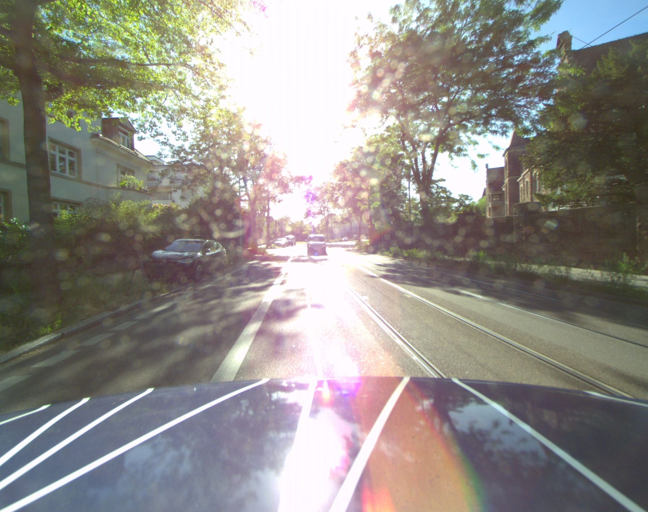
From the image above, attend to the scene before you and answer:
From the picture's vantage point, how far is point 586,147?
14510 millimetres

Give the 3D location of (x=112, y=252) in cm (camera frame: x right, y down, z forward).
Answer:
(-990, -19, 1240)

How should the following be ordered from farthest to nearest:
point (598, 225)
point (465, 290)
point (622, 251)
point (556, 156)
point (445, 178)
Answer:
1. point (445, 178)
2. point (556, 156)
3. point (598, 225)
4. point (622, 251)
5. point (465, 290)

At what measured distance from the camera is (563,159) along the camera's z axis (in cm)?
1323

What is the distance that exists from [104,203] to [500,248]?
24.0 meters

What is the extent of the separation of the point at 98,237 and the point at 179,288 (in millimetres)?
4633

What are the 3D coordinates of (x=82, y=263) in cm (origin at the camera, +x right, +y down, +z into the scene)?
(-898, 27, 983)

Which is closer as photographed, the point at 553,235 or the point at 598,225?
the point at 598,225

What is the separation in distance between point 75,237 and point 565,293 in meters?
15.6

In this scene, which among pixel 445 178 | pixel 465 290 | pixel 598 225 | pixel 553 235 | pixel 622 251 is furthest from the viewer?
pixel 445 178

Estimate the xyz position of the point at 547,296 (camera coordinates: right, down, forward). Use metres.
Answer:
(5.97, 1.07, 7.65)

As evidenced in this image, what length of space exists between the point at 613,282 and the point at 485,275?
4.22 meters

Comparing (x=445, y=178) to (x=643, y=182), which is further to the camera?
(x=445, y=178)

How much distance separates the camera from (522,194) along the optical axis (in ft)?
167

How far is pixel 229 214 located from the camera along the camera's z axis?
2885 centimetres

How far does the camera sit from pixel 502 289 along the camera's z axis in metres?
8.62

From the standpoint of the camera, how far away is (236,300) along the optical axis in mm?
7669

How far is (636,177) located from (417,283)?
499 inches

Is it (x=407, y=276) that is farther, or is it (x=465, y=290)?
(x=407, y=276)

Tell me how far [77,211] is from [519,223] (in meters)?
19.1

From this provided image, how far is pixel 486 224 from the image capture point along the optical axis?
15.6 meters

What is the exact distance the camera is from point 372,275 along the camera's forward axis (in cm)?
1189

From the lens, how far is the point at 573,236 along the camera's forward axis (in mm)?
10805
